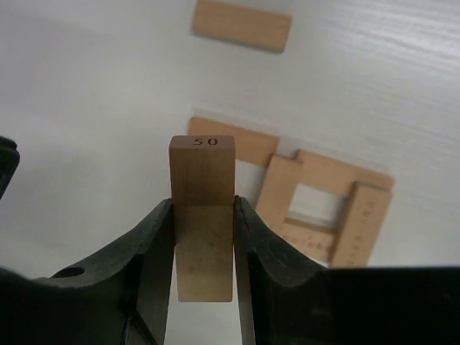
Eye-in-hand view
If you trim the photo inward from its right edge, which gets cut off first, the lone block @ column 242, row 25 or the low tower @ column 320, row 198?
the low tower
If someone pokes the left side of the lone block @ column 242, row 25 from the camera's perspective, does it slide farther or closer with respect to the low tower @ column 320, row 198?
closer
